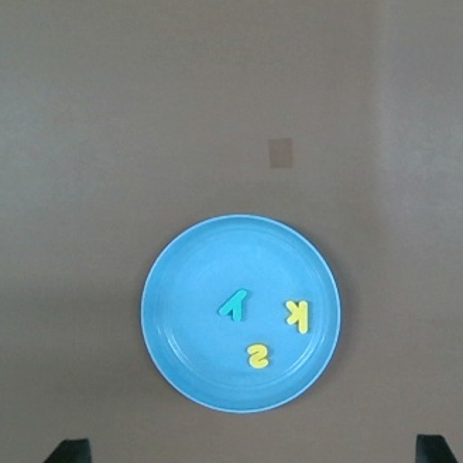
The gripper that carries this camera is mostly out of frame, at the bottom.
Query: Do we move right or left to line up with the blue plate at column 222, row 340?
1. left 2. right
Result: 1
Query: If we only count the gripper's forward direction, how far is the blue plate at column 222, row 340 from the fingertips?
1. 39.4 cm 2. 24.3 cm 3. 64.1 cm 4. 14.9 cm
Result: 1
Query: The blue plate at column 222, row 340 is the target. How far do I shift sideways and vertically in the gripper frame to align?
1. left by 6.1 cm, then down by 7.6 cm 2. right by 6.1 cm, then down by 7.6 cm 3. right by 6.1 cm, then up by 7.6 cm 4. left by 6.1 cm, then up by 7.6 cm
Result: 1
